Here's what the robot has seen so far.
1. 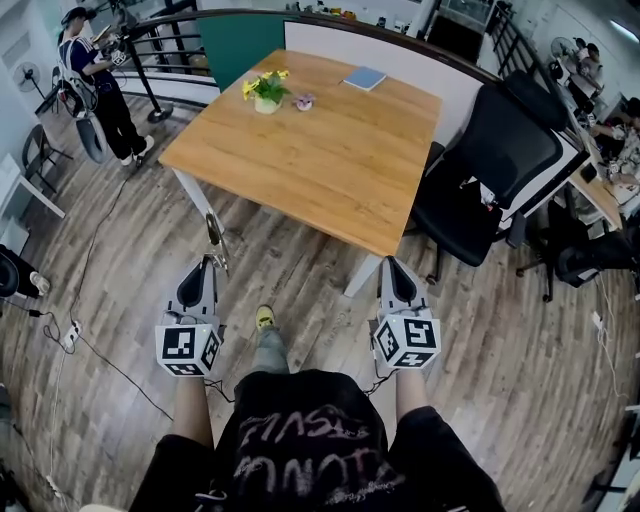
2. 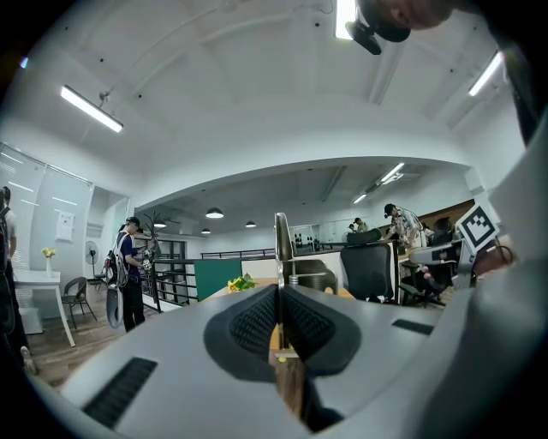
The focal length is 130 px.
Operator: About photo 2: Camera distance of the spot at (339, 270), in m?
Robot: About 1.2 m.
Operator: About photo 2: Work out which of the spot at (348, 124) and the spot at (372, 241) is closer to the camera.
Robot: The spot at (372, 241).
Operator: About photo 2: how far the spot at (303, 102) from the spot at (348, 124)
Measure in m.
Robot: About 0.9 m.
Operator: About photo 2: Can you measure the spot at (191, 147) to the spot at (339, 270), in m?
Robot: About 3.2 m.
